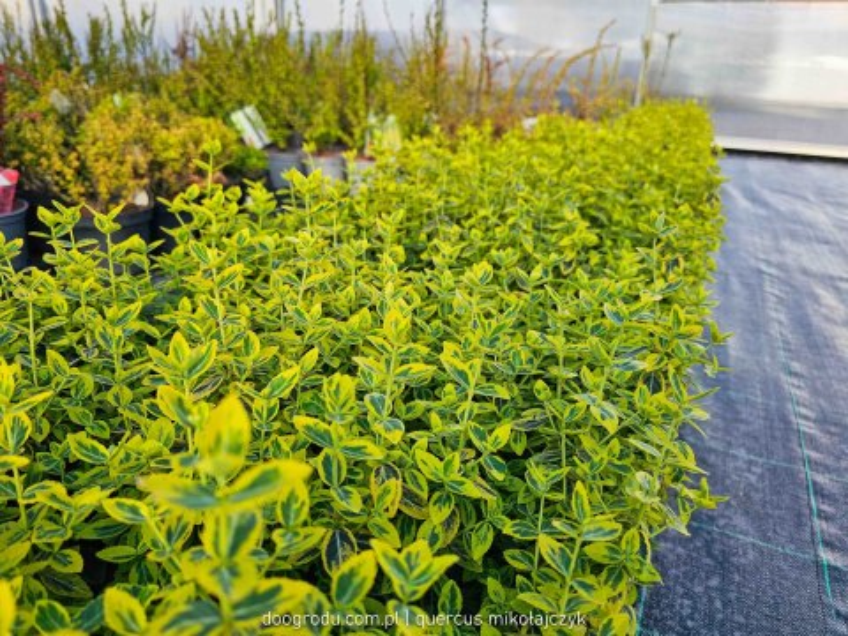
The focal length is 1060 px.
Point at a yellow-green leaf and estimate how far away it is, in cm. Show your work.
Position in the image: (264, 483)
Endpoints: (223, 500), (308, 465)
Size in pixels = √((308 − 223)² + (500 − 465)²) = 92 px
True size ≈ 2.8 cm
Depth = focal length × true size / size in pixels = 1060 × 2.8 / 92 = 32.3 cm
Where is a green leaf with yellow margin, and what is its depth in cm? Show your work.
Position in the image: (225, 439)
Endpoints: (216, 477), (235, 396)
Size in pixels = √((235 − 216)² + (477 − 396)²) = 83 px
True size ≈ 2.6 cm
Depth = focal length × true size / size in pixels = 1060 × 2.6 / 83 = 33.2 cm
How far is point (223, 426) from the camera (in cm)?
33.0
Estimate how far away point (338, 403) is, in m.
0.481
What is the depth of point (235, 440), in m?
0.332
